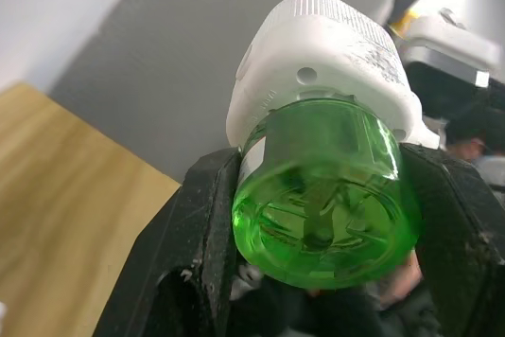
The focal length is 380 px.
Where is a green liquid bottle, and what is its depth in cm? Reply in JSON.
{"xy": [325, 213], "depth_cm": 8.2}
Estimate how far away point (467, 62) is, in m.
0.175
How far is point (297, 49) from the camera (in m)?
0.095
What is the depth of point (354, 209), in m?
0.081
